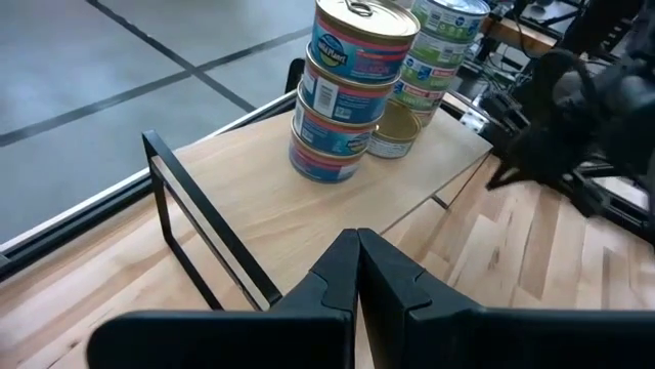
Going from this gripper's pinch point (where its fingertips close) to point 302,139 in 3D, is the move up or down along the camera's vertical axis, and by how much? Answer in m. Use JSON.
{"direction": "up", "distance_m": 0.066}

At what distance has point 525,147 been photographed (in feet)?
1.22

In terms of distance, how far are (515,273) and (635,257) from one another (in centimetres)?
28.7

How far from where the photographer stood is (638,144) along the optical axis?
0.28m

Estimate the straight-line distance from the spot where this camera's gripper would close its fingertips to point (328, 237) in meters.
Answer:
0.20

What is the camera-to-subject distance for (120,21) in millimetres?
2444

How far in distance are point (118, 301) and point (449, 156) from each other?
1.444 ft

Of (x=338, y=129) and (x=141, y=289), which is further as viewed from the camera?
(x=141, y=289)

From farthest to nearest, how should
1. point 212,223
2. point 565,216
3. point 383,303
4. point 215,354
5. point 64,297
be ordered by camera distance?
point 565,216 > point 64,297 > point 212,223 > point 383,303 > point 215,354

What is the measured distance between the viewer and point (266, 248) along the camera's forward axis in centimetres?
28.9

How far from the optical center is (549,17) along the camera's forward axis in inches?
60.31

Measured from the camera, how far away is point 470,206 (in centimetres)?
60.7

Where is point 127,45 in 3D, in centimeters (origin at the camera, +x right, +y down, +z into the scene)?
(-138.8, -97.4, 225.4)

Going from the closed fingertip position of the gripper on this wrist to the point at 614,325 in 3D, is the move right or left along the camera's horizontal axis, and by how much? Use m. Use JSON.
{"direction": "right", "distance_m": 0.020}

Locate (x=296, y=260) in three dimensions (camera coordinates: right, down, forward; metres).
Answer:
(-0.029, 0.063, 0.288)

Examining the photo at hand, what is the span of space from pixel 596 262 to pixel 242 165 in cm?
62.9

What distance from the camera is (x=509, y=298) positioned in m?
0.49

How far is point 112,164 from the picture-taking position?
1576 mm

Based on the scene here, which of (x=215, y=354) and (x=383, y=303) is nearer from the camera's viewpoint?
(x=215, y=354)

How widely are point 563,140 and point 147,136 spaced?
417mm

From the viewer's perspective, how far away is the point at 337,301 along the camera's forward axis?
0.06m

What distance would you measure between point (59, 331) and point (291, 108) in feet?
1.61

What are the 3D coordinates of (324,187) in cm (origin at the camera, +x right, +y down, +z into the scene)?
(-0.5, -0.1, 35.5)

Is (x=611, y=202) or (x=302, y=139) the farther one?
(x=611, y=202)

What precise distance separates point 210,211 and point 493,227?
0.50m

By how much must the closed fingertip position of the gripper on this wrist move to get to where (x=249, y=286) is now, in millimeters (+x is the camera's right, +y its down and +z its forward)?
(-73, 59, 152)

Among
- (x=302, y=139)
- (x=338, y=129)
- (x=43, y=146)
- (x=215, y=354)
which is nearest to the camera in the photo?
(x=215, y=354)
